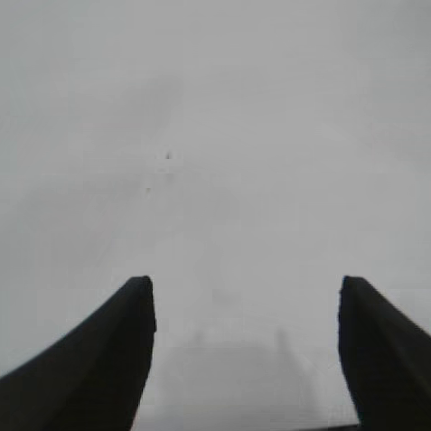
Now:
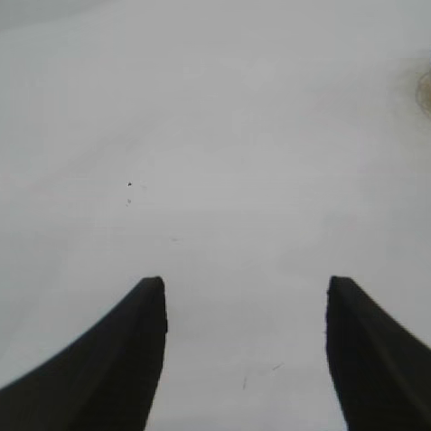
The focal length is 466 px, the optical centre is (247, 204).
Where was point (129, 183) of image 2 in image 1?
[164, 157]
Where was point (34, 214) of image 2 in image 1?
[75, 200]
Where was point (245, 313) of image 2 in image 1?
[305, 306]
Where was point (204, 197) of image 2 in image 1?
[250, 168]
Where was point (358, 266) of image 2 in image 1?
[427, 246]
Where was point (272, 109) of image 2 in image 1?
[319, 43]
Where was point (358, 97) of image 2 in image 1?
[425, 15]
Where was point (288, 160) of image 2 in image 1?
[342, 113]
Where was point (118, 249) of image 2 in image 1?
[166, 237]
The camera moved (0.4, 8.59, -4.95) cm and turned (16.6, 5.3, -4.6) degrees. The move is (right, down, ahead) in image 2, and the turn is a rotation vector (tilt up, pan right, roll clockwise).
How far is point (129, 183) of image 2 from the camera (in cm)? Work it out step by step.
In image 1: (164, 157)
Lens distortion: small
Corrected for the turn = (164, 157) rotated by (-16.6, -5.3, 4.6) degrees = (116, 285)
Parallax in y = 285 - 183 = 102 px
Pixels from centre = 285 - 204 = 81 px
Depth = (focal length * move down - pixels from centre * move ahead) / parallax = (466 * 8.59 - 81 * (-4.95)) / 102 = (4002.94 - (-400.95)) / 102 = 4403.89 / 102 = 43.2 cm
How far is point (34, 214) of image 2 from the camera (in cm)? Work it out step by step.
In image 1: (75, 200)
Lens distortion: small
Corrected for the turn = (75, 200) rotated by (-16.6, -5.3, 4.6) degrees = (12, 324)
Parallax in y = 324 - 214 = 110 px
Pixels from centre = 324 - 204 = 120 px
Depth = (focal length * move down - pixels from centre * move ahead) / parallax = (466 * 8.59 - 120 * (-4.95)) / 110 = (4002.94 - (-594)) / 110 = 4596.94 / 110 = 41.8 cm
